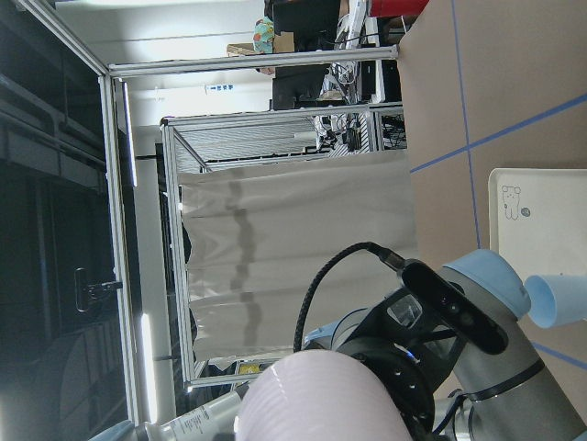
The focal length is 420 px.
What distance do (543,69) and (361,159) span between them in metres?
1.255

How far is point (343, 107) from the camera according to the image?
2.045m

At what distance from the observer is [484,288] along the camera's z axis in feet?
1.270

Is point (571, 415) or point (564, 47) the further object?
point (564, 47)

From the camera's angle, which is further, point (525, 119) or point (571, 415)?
point (525, 119)

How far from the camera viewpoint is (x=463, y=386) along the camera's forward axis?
1.279 feet

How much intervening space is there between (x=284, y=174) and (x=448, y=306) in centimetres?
163.5

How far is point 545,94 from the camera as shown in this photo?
2.244 feet

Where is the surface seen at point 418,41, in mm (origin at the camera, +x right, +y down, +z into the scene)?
(346, -495, 1184)

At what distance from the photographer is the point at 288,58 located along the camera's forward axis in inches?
52.20

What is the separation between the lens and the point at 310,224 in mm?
1931

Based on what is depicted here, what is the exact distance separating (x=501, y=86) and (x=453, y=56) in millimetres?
224

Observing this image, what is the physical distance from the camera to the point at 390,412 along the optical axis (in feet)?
0.732

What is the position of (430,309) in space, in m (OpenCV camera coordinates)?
(0.105, 0.069, 0.326)

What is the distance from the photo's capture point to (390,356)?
12.26 inches

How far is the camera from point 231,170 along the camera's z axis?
1.919 metres

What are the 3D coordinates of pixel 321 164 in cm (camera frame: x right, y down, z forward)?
(12.2, -24.7, 193.4)

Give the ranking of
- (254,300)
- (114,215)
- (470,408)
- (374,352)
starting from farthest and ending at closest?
(254,300) → (114,215) → (470,408) → (374,352)

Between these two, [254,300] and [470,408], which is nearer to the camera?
[470,408]

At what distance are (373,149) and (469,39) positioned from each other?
43.06 inches

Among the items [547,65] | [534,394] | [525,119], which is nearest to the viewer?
[534,394]

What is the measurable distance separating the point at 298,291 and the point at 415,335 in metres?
1.611

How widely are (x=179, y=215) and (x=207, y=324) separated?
51.0 cm
